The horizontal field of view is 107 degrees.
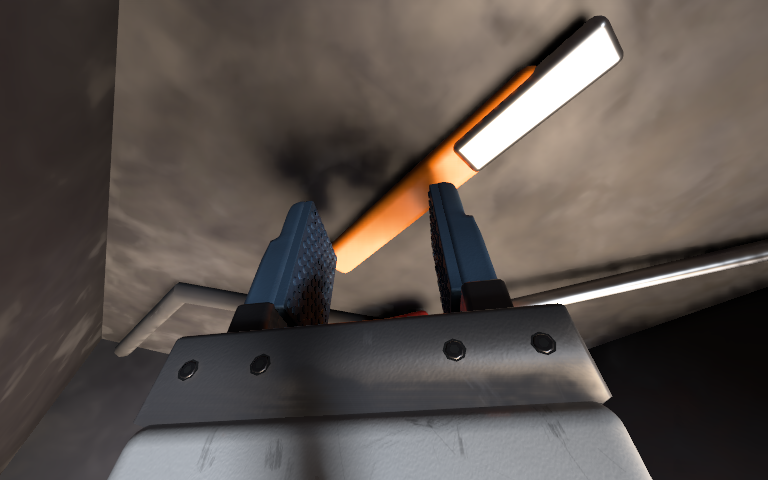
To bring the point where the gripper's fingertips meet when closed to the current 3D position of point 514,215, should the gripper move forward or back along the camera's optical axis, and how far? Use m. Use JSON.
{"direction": "forward", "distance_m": 0.025}

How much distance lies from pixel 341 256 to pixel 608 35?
0.143m

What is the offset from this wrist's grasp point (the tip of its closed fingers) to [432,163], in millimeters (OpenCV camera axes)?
(24, -27, -7)

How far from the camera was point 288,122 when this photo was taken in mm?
122

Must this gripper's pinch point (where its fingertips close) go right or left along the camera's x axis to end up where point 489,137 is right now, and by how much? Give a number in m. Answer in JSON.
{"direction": "right", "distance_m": 0.044}

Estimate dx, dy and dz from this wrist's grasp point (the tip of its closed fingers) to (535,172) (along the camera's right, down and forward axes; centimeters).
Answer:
(7.6, -2.6, 0.6)

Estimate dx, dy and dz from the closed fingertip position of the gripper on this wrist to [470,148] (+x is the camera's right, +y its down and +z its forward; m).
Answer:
(0.038, -0.030, -0.015)

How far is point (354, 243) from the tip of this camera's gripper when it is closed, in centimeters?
3.2

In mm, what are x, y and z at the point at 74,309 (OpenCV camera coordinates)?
(-193, 43, 179)

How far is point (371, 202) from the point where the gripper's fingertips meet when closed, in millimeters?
24

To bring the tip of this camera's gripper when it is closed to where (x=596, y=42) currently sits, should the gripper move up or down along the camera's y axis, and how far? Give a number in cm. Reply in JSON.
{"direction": "up", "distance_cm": 5.6}

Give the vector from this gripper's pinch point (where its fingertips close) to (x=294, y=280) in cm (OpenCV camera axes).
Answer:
(-2.6, 2.0, -3.9)

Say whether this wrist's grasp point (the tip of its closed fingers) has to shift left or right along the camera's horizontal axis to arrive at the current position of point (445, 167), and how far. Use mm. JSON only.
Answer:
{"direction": "right", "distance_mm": 30}

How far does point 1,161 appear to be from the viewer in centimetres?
8.2

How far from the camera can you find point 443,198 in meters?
0.106

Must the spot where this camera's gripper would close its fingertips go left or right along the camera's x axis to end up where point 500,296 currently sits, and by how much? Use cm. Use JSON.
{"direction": "right", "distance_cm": 3.2}

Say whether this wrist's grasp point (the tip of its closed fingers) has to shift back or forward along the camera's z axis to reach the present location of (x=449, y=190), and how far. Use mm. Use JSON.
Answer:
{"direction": "back", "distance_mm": 22}

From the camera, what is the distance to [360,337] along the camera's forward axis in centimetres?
6.5

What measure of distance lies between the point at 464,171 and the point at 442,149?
0.56 inches

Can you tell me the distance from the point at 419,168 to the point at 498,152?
33mm
